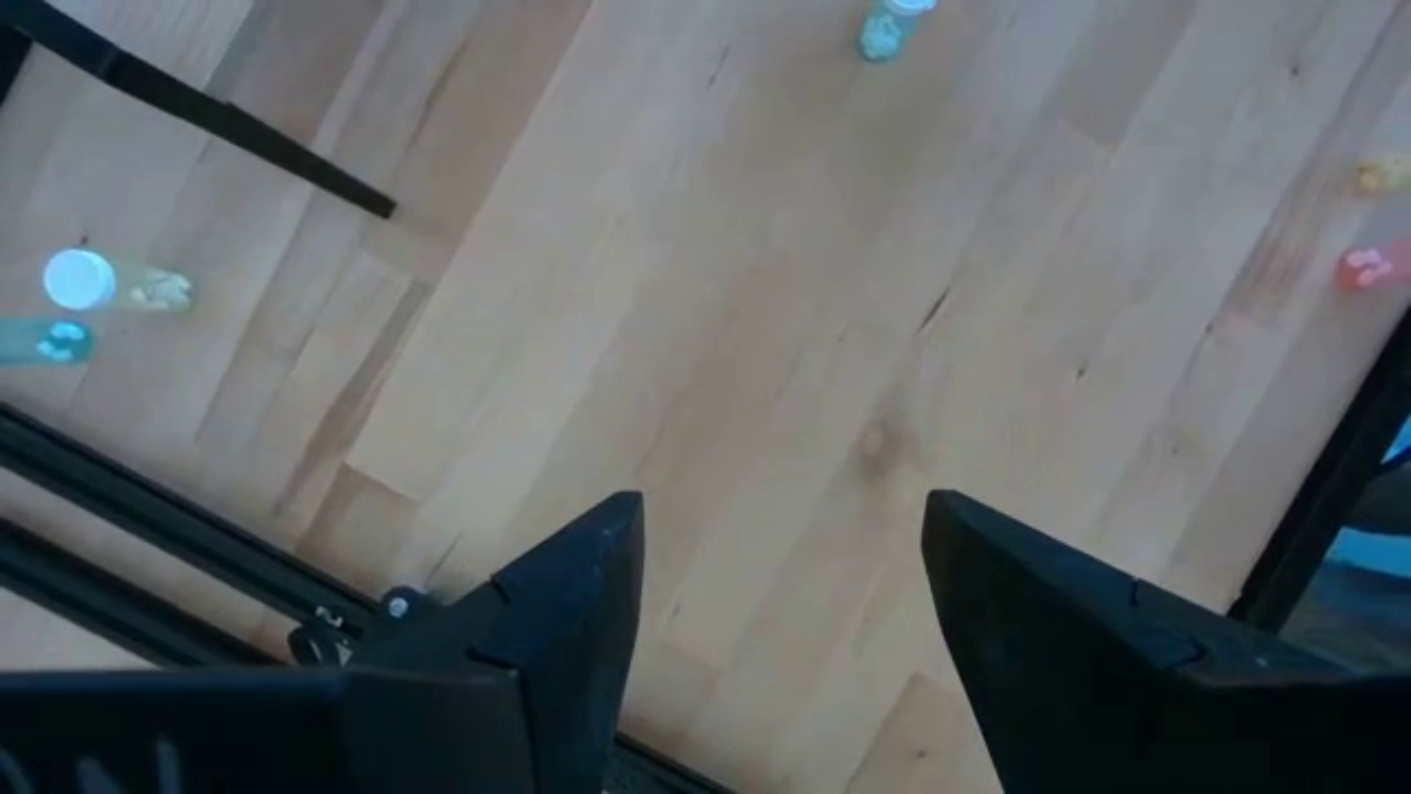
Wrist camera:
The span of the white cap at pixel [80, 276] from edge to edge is 0.029 m.
